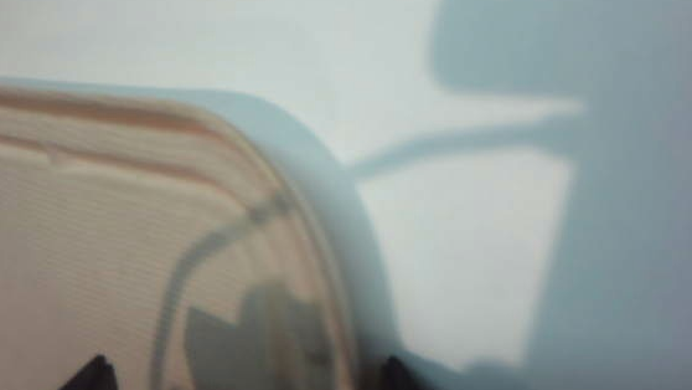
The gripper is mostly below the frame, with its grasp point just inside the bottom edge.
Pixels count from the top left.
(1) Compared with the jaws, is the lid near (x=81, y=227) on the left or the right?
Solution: The lid near (x=81, y=227)? left.
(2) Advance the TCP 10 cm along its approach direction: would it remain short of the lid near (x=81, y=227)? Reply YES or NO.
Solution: NO
